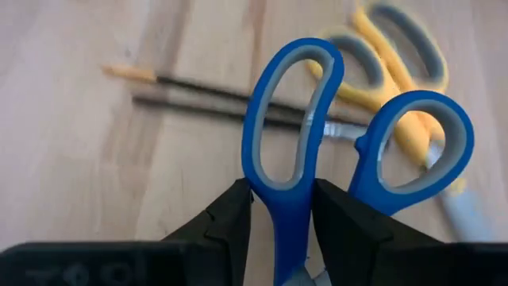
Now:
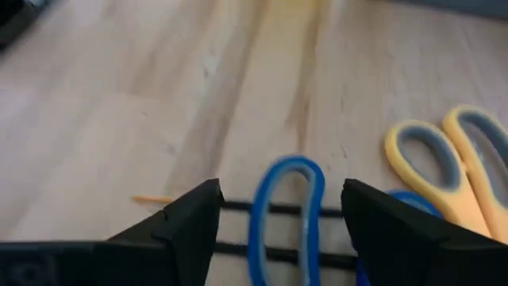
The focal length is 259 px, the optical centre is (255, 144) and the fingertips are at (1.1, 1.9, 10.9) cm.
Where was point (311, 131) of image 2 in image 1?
[267, 27]
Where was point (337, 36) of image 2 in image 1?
out of view
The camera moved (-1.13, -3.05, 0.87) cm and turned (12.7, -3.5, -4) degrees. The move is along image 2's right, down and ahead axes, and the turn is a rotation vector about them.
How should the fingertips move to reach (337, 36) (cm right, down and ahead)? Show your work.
In image 1: out of view, so can't triangulate
Estimated depth ≈ 21.4 cm
Right of the camera = (x - centre x) · depth / focal length = (337 - 255) · 21.4 / 259 = 6.8 cm
Down from the camera = (y - centre y) · depth / focal length = (36 - 144) · 21.4 / 259 = -8.9 cm
Offset = (right, down, depth) - fingertips = (6.8, -8.9, 21.4) - (1.1, 1.9, 10.9) = (5.7, -10.8, 10.5) cm
Would closing now pinch that exact spot? no
